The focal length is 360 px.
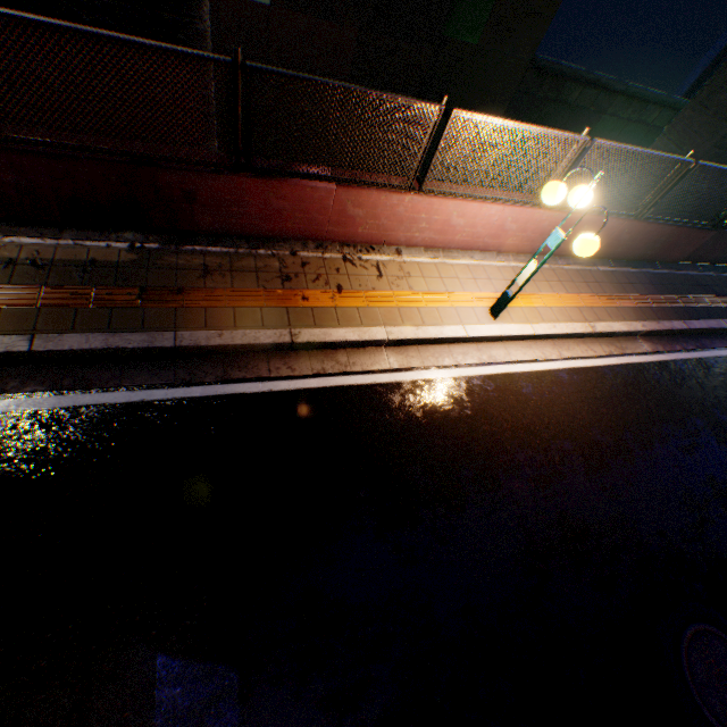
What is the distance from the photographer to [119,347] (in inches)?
162

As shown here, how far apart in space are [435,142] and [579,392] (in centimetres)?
1766

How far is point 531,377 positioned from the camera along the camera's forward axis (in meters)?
5.90

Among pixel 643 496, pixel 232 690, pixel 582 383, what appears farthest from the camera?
pixel 582 383

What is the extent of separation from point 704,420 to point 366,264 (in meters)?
6.61

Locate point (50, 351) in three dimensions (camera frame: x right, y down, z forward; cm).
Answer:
(-336, -13, 391)

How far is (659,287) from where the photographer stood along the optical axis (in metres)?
8.24

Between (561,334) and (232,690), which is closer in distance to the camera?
(232,690)

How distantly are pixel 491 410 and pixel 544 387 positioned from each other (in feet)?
4.00

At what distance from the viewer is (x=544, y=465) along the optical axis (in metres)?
5.05

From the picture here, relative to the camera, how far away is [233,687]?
3016 millimetres

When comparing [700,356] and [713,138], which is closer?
[700,356]

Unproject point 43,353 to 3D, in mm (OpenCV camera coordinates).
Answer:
(-3443, -104, 3914)

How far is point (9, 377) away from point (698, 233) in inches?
490

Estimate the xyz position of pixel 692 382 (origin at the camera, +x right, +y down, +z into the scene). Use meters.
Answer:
(6.33, 0.36, 7.00)

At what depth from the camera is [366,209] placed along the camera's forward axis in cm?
563

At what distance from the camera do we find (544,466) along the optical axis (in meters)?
5.04

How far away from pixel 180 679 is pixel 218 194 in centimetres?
524

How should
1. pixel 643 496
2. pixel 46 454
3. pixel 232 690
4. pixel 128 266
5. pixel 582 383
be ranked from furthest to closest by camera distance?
pixel 582 383 → pixel 643 496 → pixel 128 266 → pixel 46 454 → pixel 232 690

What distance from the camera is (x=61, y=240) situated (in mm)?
4699

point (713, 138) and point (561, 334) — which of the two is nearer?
point (561, 334)

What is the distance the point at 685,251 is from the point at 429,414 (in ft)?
27.7

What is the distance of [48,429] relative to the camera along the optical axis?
3.68 metres
